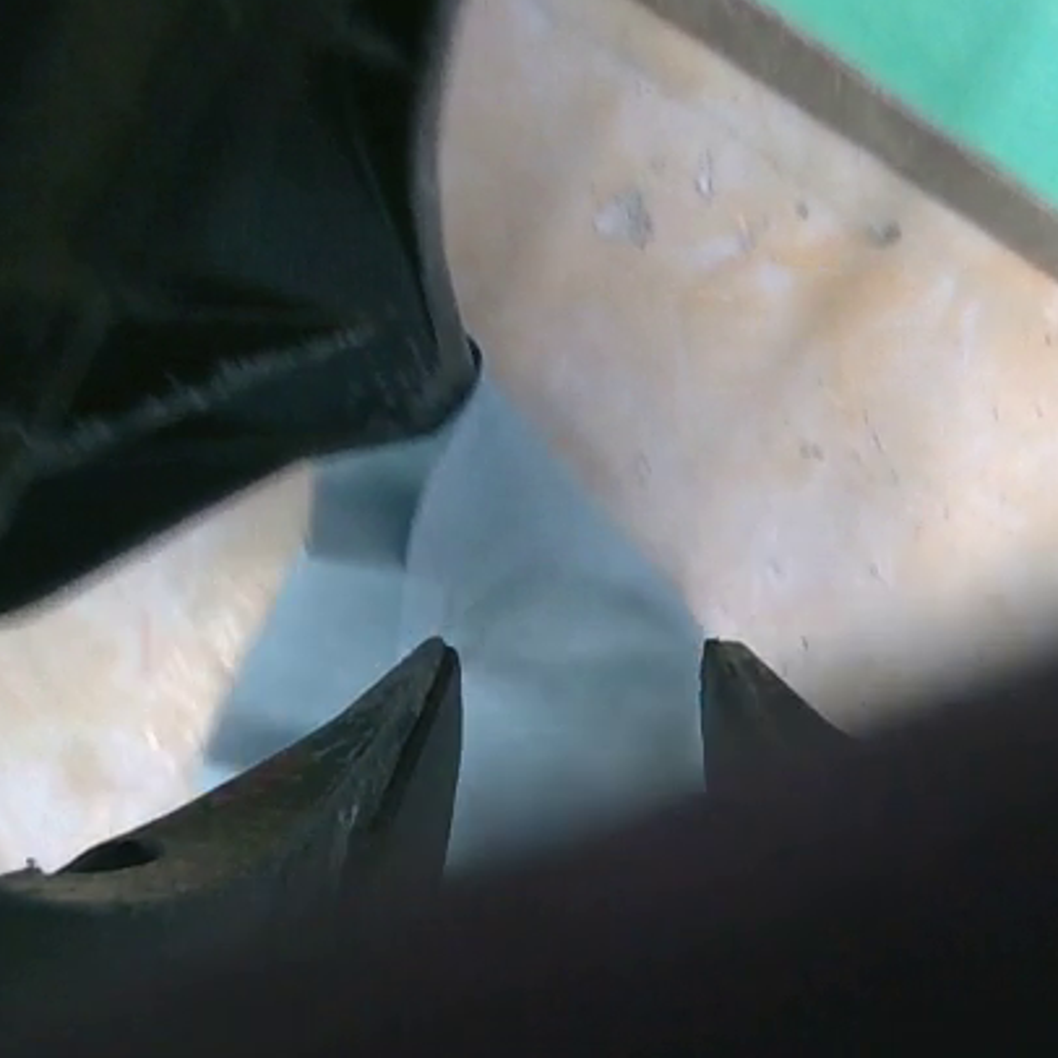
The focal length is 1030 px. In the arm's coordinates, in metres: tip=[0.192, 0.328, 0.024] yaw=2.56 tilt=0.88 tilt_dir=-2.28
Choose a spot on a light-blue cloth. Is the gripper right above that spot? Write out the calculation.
Light-blue cloth: at (462, 538)
Where the gripper would land: (572, 635)
Offset right in the image ≈ -0.018 m
Offset up in the image ≈ 0.016 m
Image right, in the arm's axes = (cos(yaw), sin(yaw)) = (cos(2.56), sin(2.56)) = (-0.836, 0.549)
Image up, in the arm's axes = (-sin(yaw), cos(yaw)) = (-0.549, -0.836)
Move = offset right × image right + offset up × image up = -0.018 × (-0.836, 0.549) + 0.016 × (-0.549, -0.836) = (0.006, -0.023) m
New position = tip + move = (0.192, 0.328) + (0.006, -0.023) = (0.198, 0.305) m
Distance to move = √(0.006² + (-0.023)²) = 0.024 m
Lined up (within 0.02 m)? 0.024 ≥ 0.02, so no
